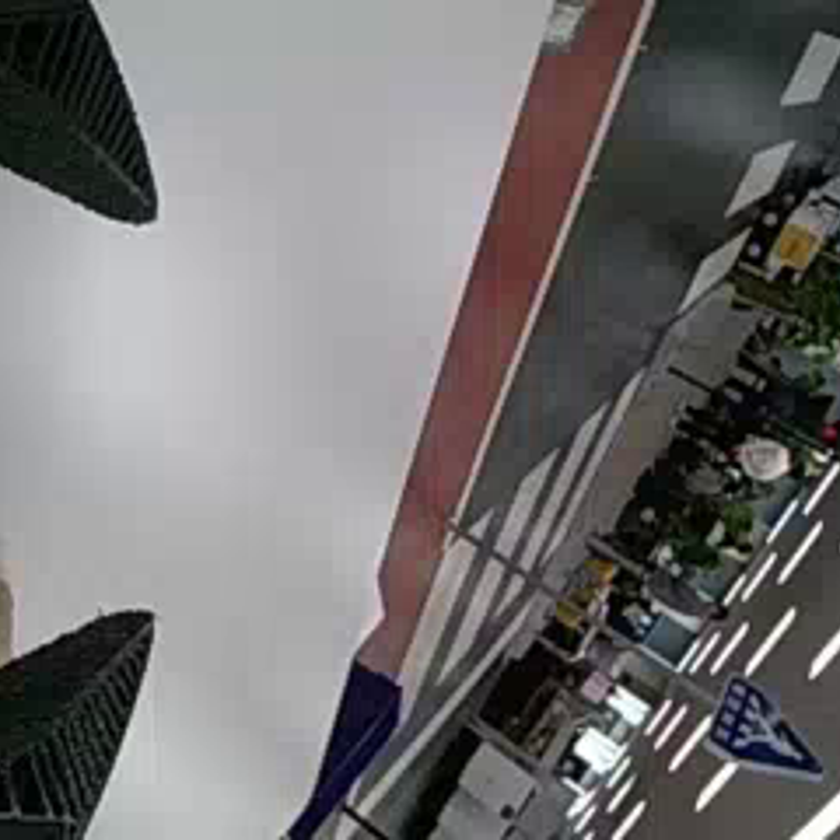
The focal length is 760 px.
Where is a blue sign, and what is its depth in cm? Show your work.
Position in the image: (754, 740)
Endpoints: (718, 711), (818, 761)
Size in pixels = √((818 - 718)² + (761 - 711)²) = 112 px
Real size ≈ 45.9 cm
Depth = focal length · real size / size in pixels = 760 · 45.9 / 112 = 311.5 cm
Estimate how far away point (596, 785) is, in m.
10.335
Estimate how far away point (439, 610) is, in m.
4.900
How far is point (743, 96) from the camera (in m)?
4.796
